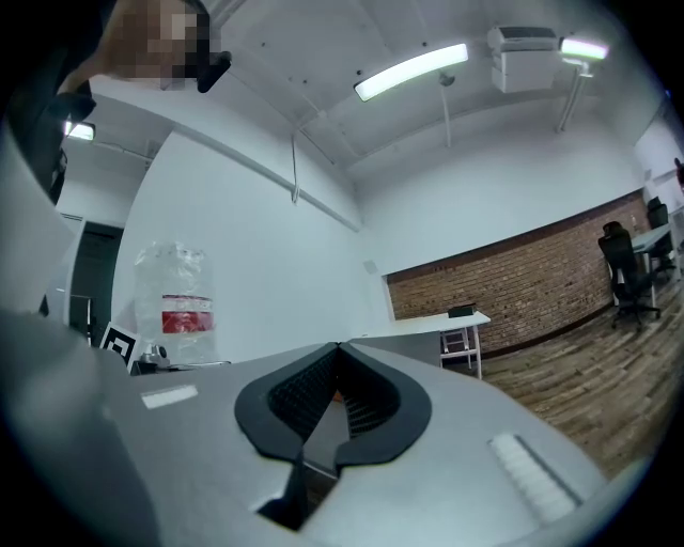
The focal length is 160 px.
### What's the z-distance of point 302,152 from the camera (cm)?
Approximately 150.6 cm

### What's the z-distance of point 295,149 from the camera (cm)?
Approximately 139.6 cm

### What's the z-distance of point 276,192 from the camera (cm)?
Approximately 113.7 cm

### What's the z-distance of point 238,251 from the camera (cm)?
Approximately 79.5 cm

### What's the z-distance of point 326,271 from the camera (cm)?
Approximately 140.7 cm

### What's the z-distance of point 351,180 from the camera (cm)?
Approximately 243.4 cm

